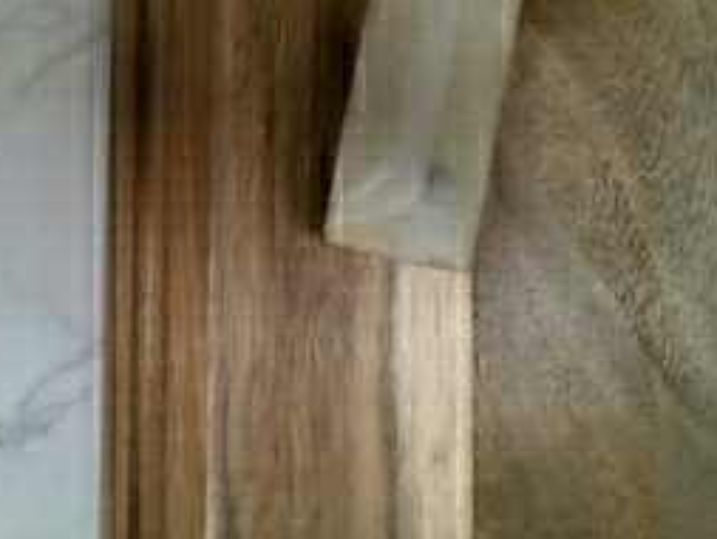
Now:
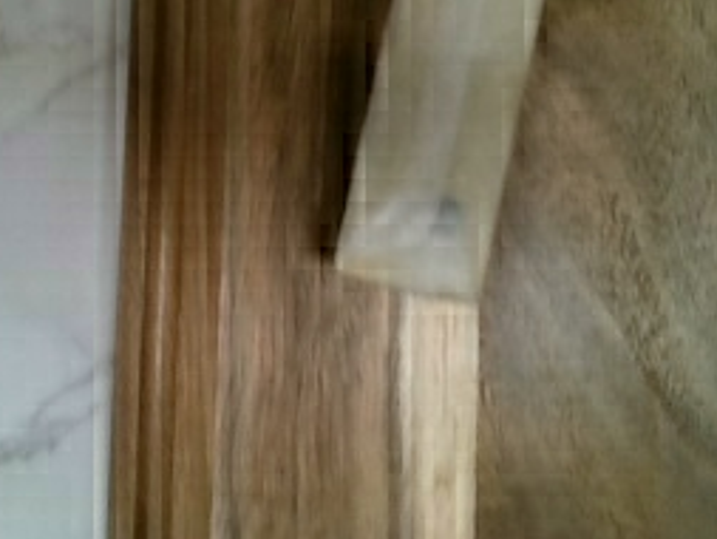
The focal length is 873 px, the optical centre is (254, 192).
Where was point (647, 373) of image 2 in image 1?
[644, 341]
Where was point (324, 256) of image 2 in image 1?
[313, 232]
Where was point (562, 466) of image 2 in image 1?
[559, 438]
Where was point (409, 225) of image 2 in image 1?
[397, 193]
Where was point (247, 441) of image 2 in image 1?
[240, 419]
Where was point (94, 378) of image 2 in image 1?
[85, 360]
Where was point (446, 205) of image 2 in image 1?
[434, 172]
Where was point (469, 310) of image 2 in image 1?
[461, 281]
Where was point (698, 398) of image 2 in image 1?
[695, 366]
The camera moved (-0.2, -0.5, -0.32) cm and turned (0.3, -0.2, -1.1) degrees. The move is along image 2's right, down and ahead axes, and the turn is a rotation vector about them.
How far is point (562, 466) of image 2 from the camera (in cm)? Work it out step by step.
Same point in image 1: (559, 438)
Lens distortion: small
Corrected for the turn = (559, 438) rotated by (-0.3, 0.2, 1.1) degrees = (558, 449)
Shift in y = 449 − 466 = -17 px
Pixels from centre = 449 − 192 = 257 px
Depth = (focal length × move down − pixels from centre × move ahead) / shift = (873 × (-0.5) − 257 × (-0.32)) / (-17) = (-436.5 − (-82.24)) / (-17) = -354.26 / (-17) = 20.8 cm
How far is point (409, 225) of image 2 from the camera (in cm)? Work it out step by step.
Same point in image 1: (397, 193)
Lens distortion: small
Corrected for the turn = (397, 193) rotated by (-0.3, 0.2, 1.1) degrees = (400, 200)
Shift in y = 200 − 225 = -25 px
Pixels from centre = 200 − 192 = 8 px
Depth = (focal length × move down − pixels from centre × move ahead) / shift = (873 × (-0.5) − 8 × (-0.32)) / (-25) = (-436.5 − (-2.56)) / (-25) = -433.94 / (-25) = 17.4 cm
